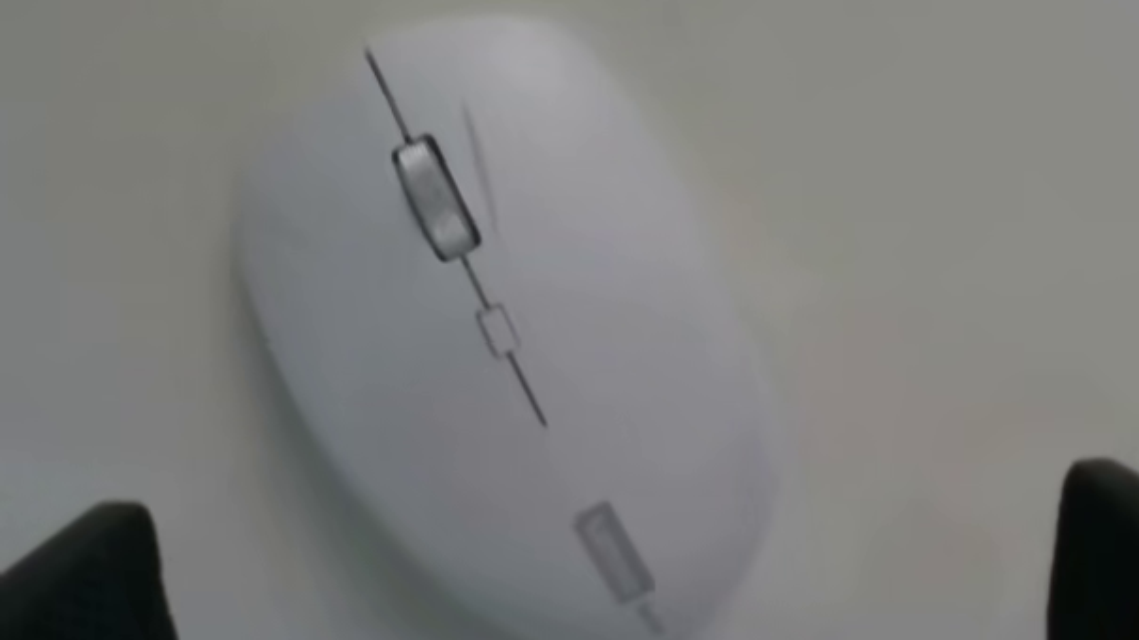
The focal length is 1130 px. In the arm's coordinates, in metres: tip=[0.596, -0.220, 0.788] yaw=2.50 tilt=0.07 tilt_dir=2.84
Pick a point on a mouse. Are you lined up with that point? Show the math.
Mouse: pixel (509, 345)
Going straight down, the gripper lands at: (614, 341)
Gap right in the picture ≈ -0.014 m
Gap up in the picture ≈ 0.000 m
Picture right, in the arm's axes = (cos(yaw), sin(yaw)) = (cos(2.50), sin(2.50)) = (-0.801, 0.598)
Picture up, in the arm's axes = (-sin(yaw), cos(yaw)) = (-0.598, -0.801)
Move = gap right × picture right + gap up × picture up = -0.014 × (-0.801, 0.598) + 0.000 × (-0.598, -0.801) = (0.011, -0.008) m
Target = tip + move = (0.596, -0.220) + (0.011, -0.008) = (0.607, -0.228) m
Length of the move = √(0.011² + (-0.008)²) = 0.014 m
Lined up (within 0.02 m)? 0.014 < 0.02, so yes
